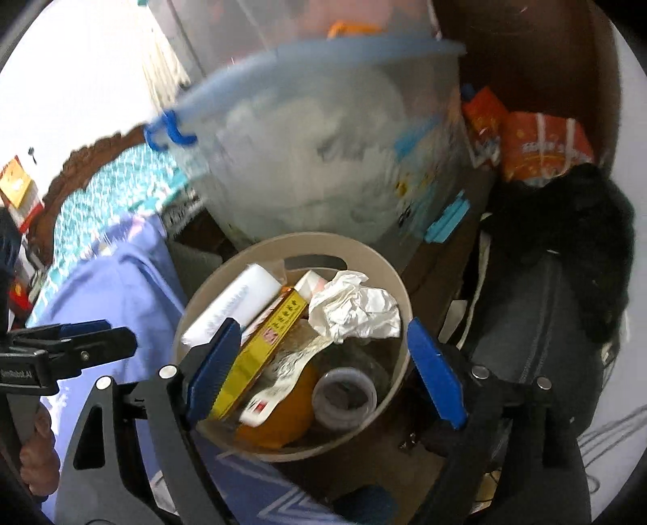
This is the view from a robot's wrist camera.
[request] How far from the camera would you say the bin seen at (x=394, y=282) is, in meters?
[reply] 0.190 m
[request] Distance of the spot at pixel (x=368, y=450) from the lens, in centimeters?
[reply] 27.0 cm
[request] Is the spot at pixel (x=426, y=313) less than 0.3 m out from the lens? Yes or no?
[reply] No
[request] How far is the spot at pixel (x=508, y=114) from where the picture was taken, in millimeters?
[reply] 511 mm
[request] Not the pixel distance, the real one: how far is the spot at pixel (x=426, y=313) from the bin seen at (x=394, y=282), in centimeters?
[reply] 24.7 cm
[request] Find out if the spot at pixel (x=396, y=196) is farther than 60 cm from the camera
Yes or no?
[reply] No
